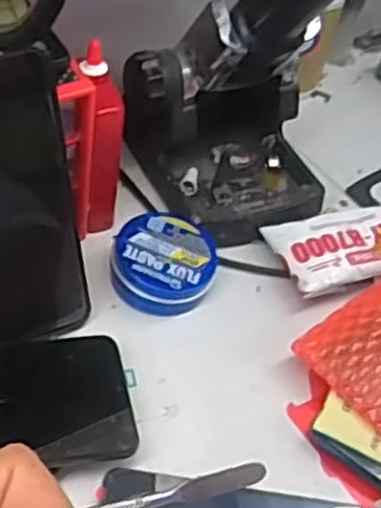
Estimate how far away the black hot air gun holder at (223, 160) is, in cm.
51.5
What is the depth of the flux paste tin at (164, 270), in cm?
48.4
